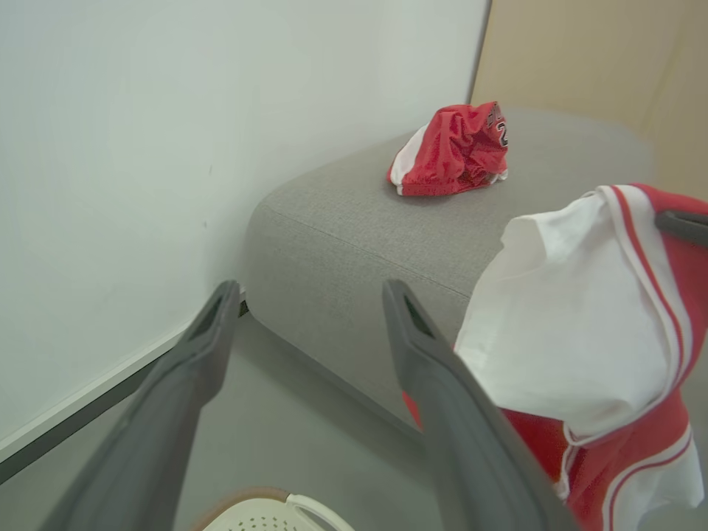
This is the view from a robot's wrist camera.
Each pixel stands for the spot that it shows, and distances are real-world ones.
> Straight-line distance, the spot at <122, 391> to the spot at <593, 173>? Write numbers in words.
Thirty-four inches
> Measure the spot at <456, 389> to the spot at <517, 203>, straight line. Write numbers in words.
Twenty inches
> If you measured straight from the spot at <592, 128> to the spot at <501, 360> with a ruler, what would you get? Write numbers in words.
Thirty-five inches
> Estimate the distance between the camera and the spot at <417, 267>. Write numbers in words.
Seventeen inches
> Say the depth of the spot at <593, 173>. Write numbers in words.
Twenty-five inches
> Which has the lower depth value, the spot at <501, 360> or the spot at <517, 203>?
The spot at <501, 360>
